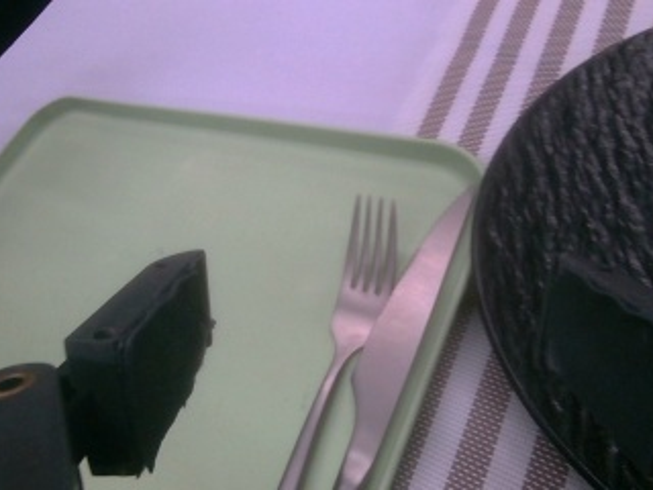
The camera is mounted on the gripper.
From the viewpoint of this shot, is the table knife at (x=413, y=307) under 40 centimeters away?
yes
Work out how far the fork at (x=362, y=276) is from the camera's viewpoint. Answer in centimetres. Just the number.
19.6
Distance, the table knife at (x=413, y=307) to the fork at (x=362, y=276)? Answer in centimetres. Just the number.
2.9
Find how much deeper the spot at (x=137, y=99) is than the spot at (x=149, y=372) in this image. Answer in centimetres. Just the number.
27.4
